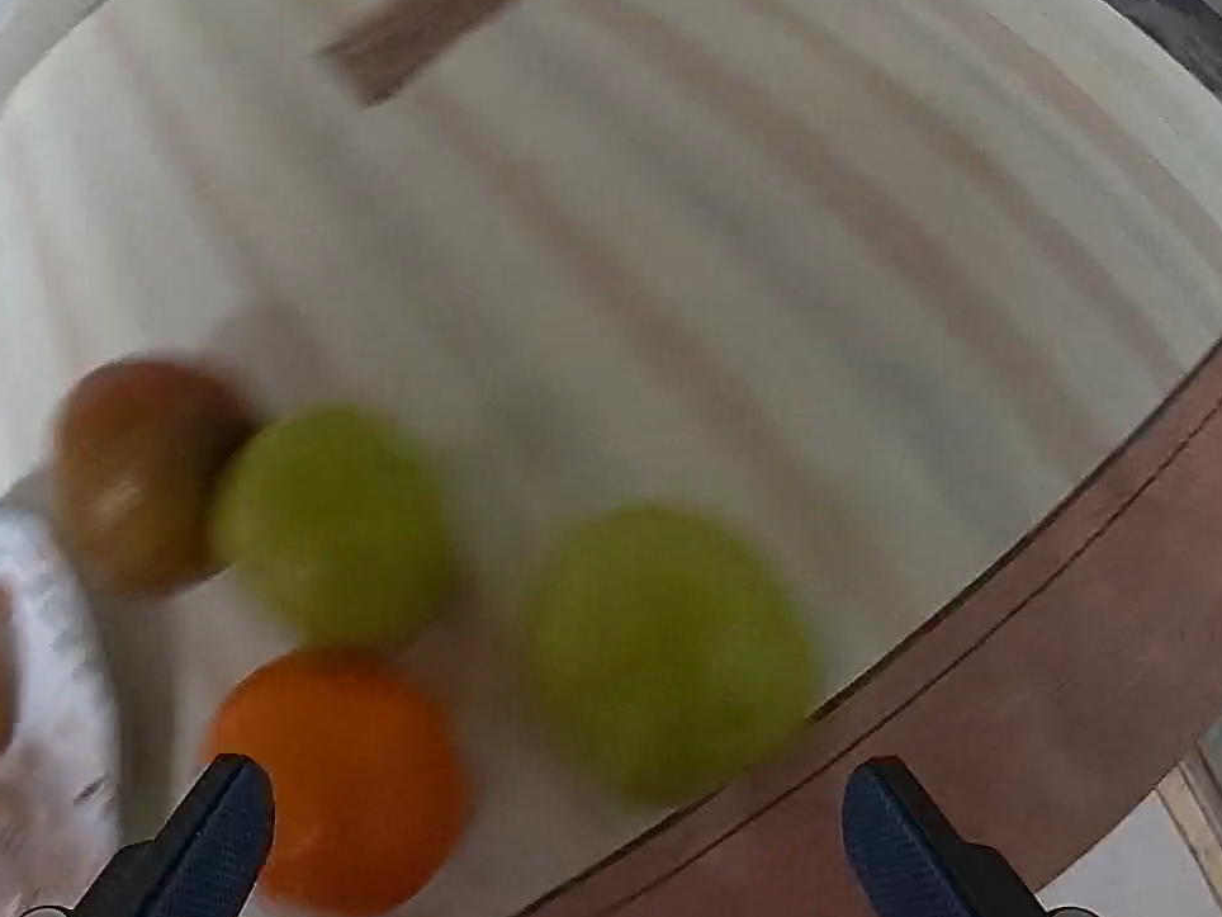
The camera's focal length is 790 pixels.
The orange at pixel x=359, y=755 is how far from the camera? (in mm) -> 153 mm.
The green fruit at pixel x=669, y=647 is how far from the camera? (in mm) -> 141 mm.
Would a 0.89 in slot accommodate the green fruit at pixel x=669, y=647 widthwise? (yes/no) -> No.
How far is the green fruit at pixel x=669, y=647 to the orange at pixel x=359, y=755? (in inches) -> 2.6 in.
